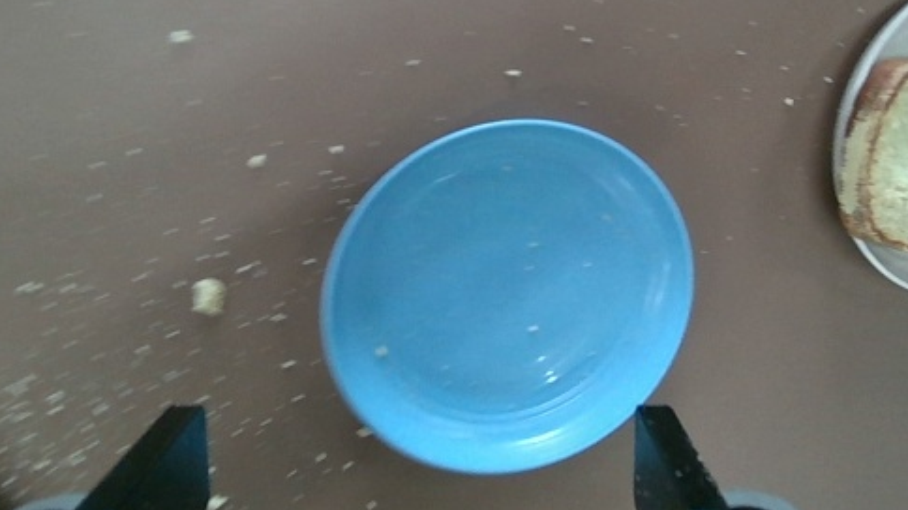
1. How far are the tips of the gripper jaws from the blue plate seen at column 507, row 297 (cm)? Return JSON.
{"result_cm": 23.6}
